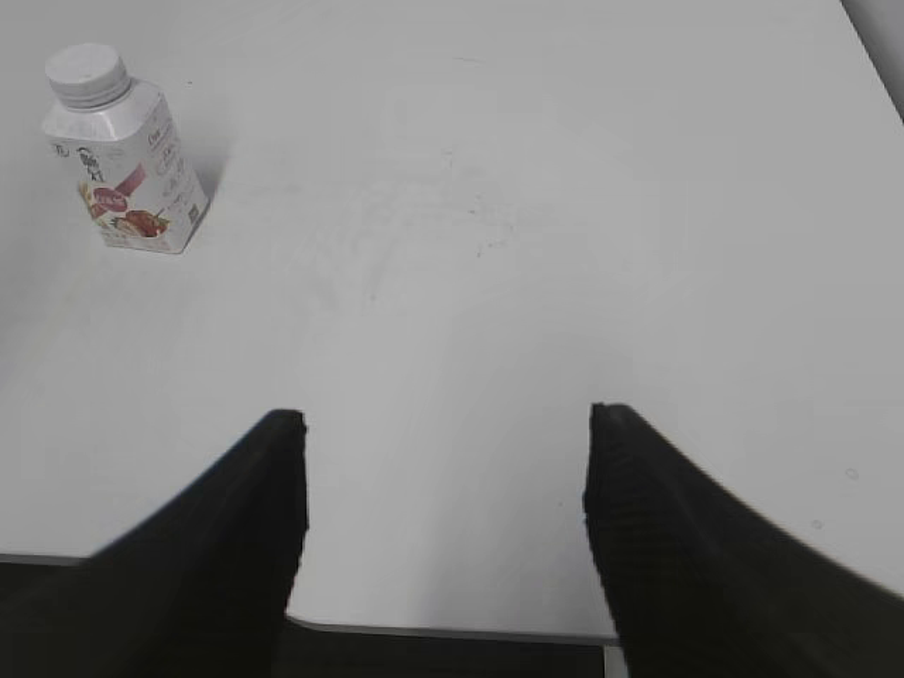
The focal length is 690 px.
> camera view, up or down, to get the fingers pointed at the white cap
Up
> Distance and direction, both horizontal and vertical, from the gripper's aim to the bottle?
18.2 cm left, then 0.8 cm up
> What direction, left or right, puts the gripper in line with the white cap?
Left
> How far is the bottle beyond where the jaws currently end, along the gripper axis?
Approx. 29.9 cm
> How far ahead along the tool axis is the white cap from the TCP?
Approx. 29.8 cm
